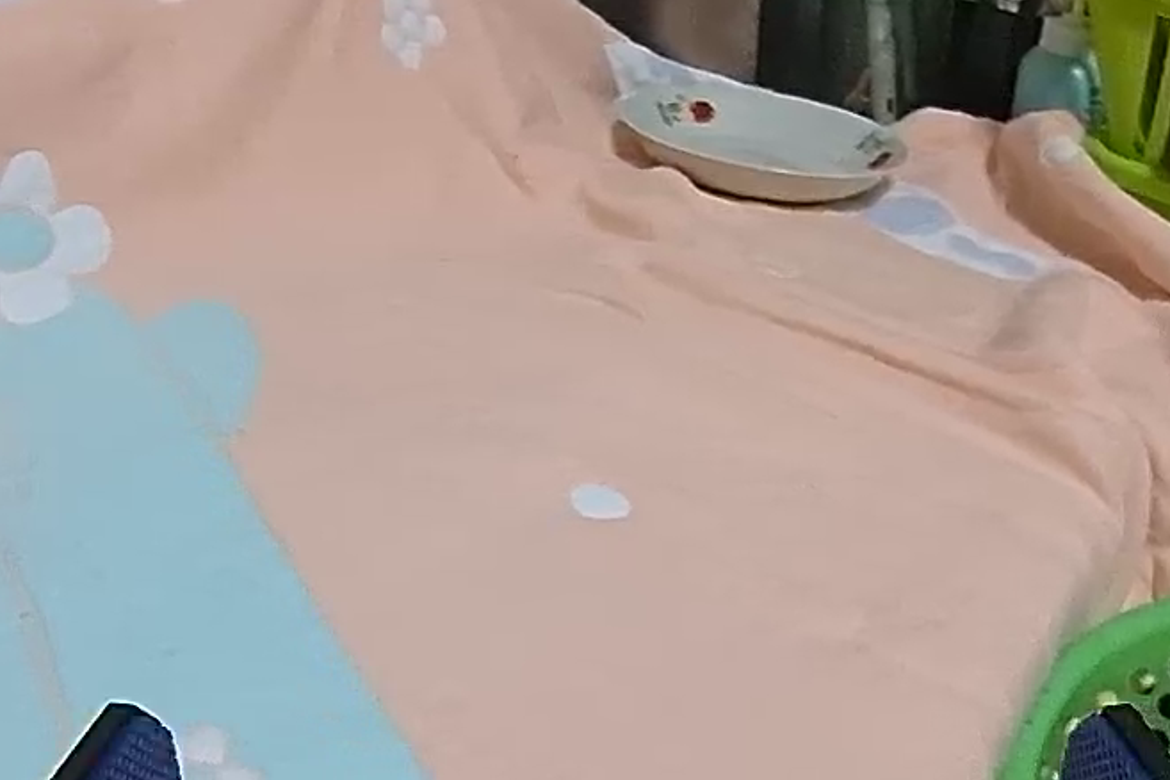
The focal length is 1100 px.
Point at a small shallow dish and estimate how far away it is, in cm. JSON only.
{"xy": [745, 127], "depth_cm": 72.9}
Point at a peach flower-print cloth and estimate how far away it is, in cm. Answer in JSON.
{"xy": [586, 561], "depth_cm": 35.0}
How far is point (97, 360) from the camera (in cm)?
44.2
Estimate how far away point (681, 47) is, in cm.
82.2
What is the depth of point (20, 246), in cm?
48.7
